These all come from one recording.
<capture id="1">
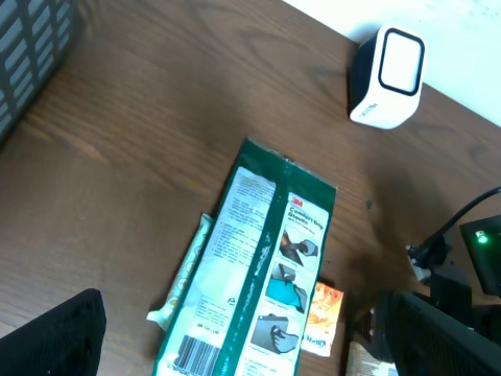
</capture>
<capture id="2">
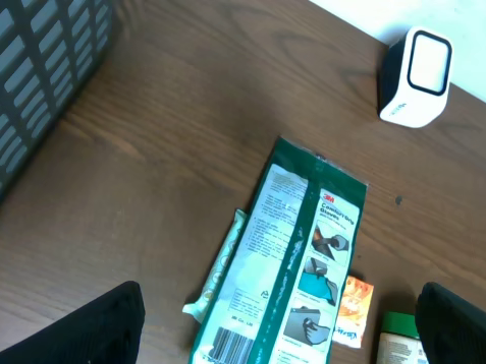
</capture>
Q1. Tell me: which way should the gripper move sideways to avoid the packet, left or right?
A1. left

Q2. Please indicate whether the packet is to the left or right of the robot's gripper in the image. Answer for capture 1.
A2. left

